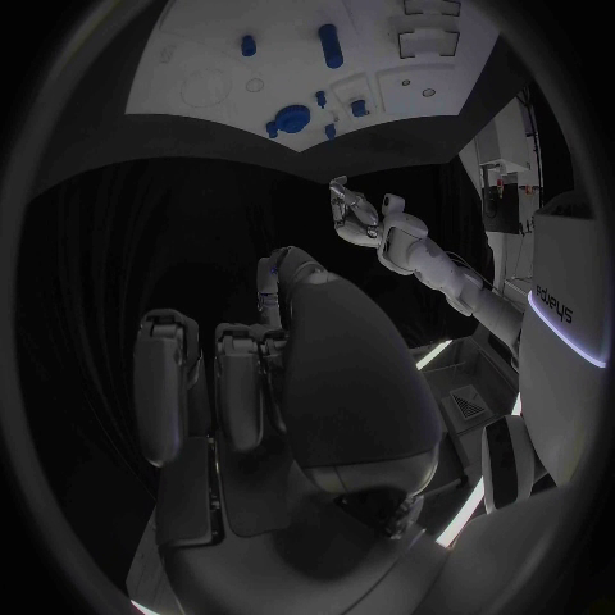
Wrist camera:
- point x=253, y=163 depth from viewpoint: 41.4 centimeters
- viewer distance to point x=340, y=133: 32.0 centimeters
- point x=351, y=127 camera range: 29.2 centimeters
- est. distance point x=431, y=308 to point x=358, y=121: 131.8 centimeters
- point x=253, y=163 distance from point x=237, y=122: 21.9 centimeters
- distance camera to point x=358, y=121: 25.5 centimeters
